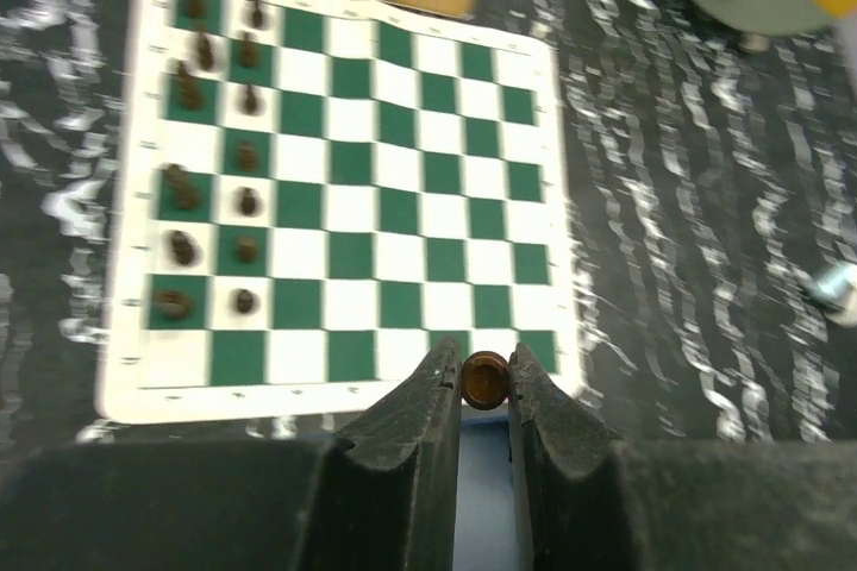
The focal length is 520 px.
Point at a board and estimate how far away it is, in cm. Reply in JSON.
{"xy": [406, 179], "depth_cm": 41.1}
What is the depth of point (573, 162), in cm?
47.5
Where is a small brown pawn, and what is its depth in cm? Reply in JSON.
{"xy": [248, 42], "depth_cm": 37.5}
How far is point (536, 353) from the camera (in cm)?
42.1
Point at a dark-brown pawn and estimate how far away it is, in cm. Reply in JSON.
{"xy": [244, 302], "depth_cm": 34.7}
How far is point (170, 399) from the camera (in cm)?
32.4
